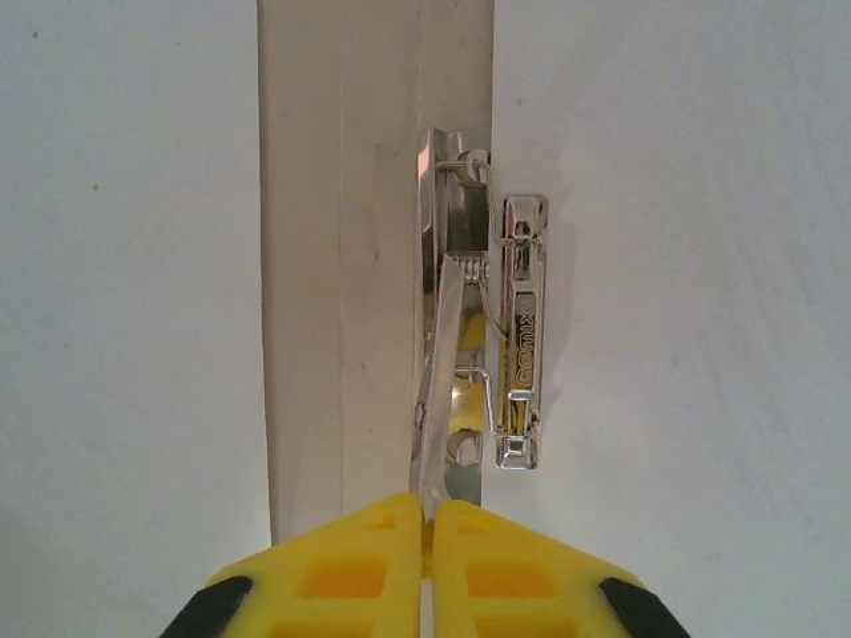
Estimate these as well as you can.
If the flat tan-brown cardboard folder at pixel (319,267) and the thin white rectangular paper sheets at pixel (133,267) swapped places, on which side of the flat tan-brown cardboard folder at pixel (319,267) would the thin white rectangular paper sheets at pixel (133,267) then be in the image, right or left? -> right
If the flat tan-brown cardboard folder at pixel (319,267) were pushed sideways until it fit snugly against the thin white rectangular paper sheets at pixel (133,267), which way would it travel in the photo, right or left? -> left
